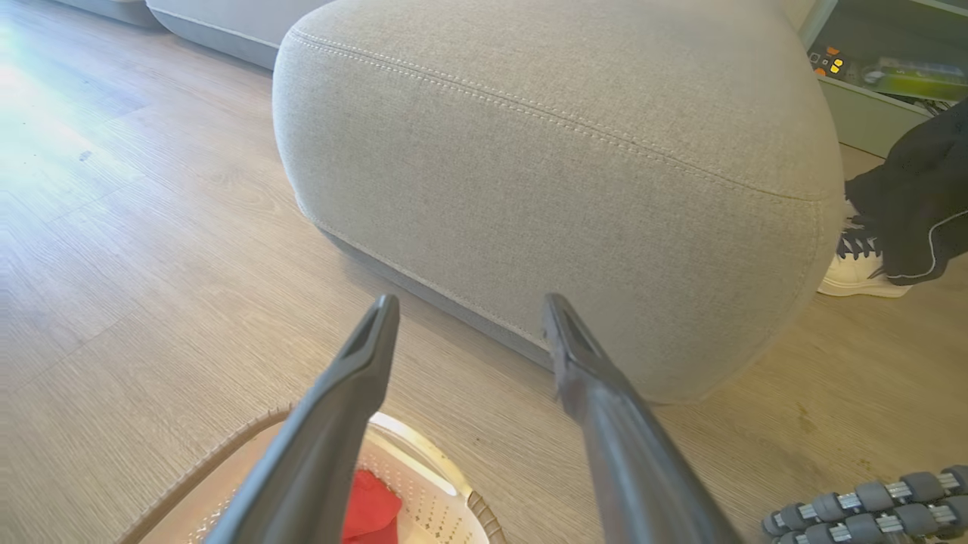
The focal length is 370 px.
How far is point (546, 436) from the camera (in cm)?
43.9
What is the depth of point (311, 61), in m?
0.350
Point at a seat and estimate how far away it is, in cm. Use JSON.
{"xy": [567, 151], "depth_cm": 26.7}
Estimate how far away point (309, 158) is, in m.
0.404
